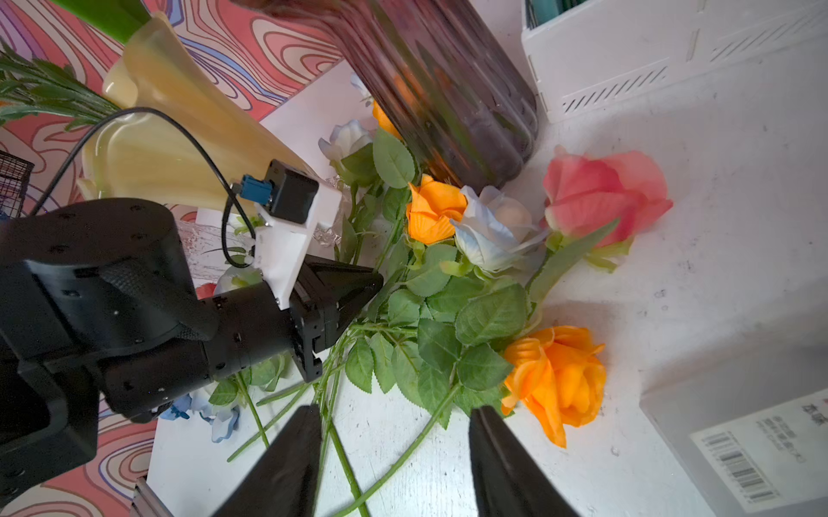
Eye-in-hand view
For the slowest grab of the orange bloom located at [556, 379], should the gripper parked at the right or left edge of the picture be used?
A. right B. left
B. left
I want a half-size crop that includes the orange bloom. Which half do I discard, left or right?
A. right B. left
B. left
